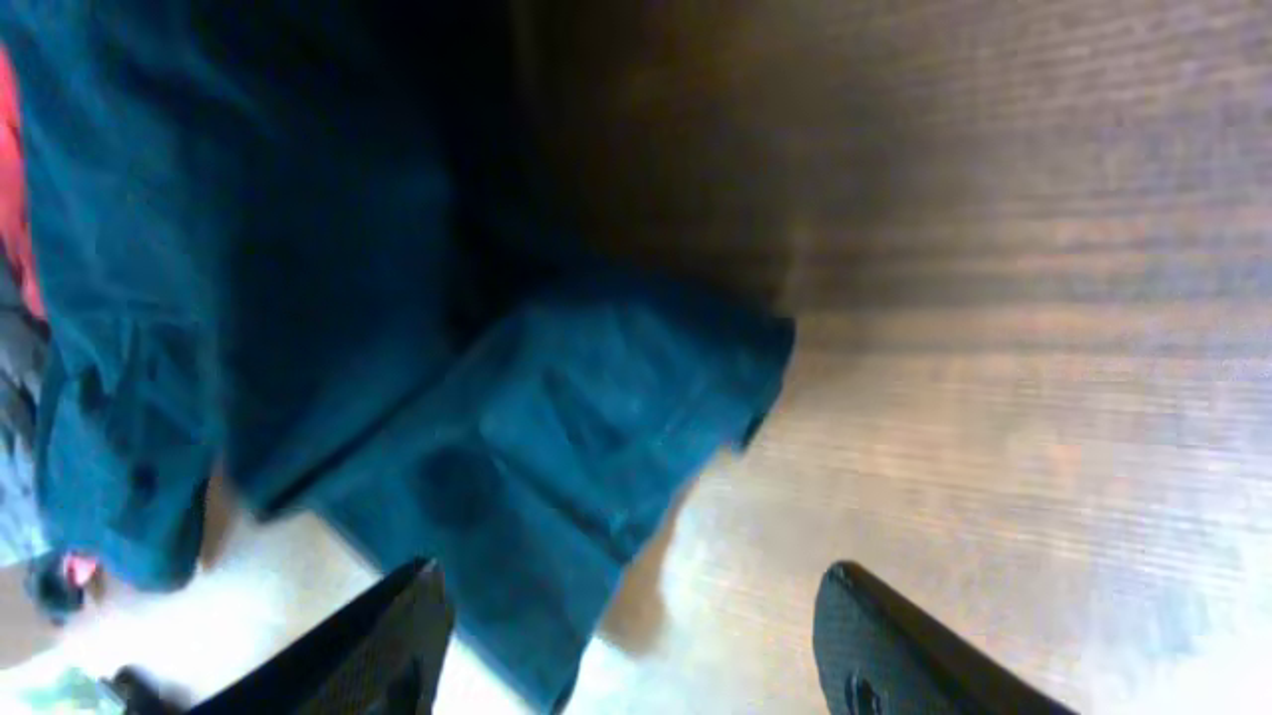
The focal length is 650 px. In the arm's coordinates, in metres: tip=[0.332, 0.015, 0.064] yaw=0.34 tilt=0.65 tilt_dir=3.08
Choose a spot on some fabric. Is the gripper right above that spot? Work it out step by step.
Fabric: pixel (342, 324)
Where the gripper would land: (812, 450)
Offset right in the image ≈ -0.093 m
Offset up in the image ≈ 0.030 m
Image right, in the arm's axes = (cos(yaw), sin(yaw)) = (cos(0.34), sin(0.34)) = (0.943, 0.333)
Image up, in the arm's axes = (-sin(yaw), cos(yaw)) = (-0.333, 0.943)
Move = offset right · image right + offset up · image up = -0.093 · (0.943, 0.333) + 0.030 · (-0.333, 0.943) = (-0.098, -0.003) m
New position = tip + move = (0.332, 0.015) + (-0.098, -0.003) = (0.234, 0.012) m
Distance to move = √((-0.098)² + (-0.003)²) = 0.098 m
Lined up (within 0.02 m)? 0.098 ≥ 0.02, so no
